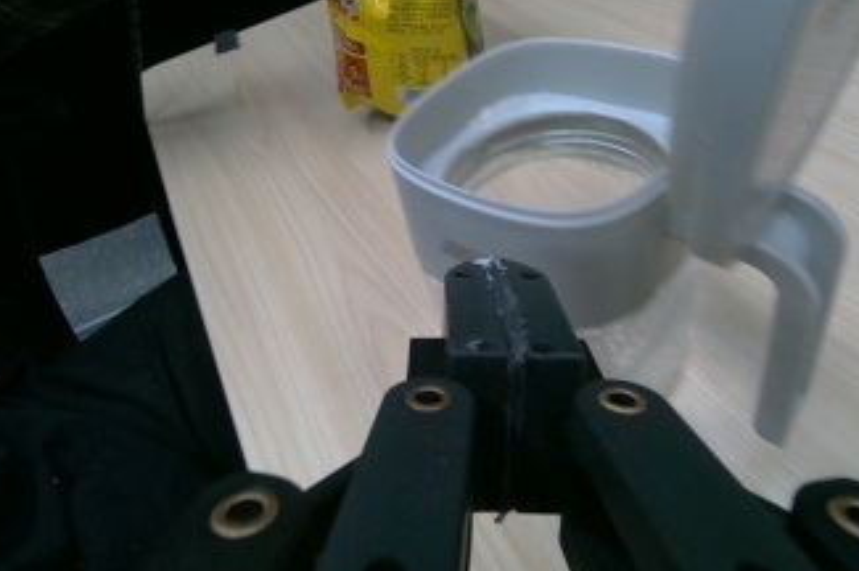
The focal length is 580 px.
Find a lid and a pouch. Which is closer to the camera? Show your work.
Lid: at (759, 104), depth ≈ 7.2 cm
Pouch: at (403, 11), depth ≈ 30.0 cm
Comparison: 7.2 < 30.0
Closer: lid
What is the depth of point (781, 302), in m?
0.124
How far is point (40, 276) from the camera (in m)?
0.467
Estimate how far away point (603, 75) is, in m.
0.169
